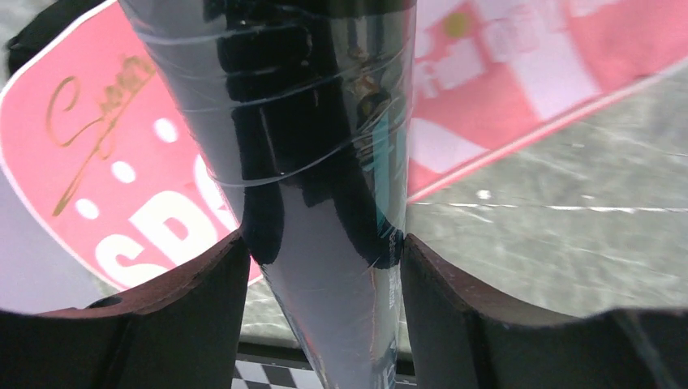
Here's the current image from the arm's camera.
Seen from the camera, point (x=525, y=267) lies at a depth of 26 cm.
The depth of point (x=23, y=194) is 32 cm.
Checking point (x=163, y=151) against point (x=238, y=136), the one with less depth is point (x=238, y=136).
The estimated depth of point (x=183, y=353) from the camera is 8 cm.
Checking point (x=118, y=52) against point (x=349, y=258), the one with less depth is point (x=349, y=258).
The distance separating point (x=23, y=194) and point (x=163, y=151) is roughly 19 cm.
